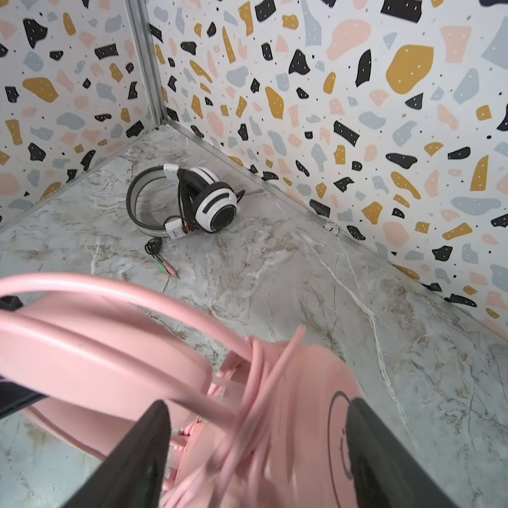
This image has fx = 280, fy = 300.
Prompt: To bring the white-and-black headphones over to the pink headset, does the robot need to move it down or up in the image?
Response: down

Prompt: Is the white-and-black headphones too wide for gripper fingers that max out at 17 centimeters?
Response: No

Prompt: Judging by depth from the camera, is the pink headset farther or closer than the white-and-black headphones?
Response: closer

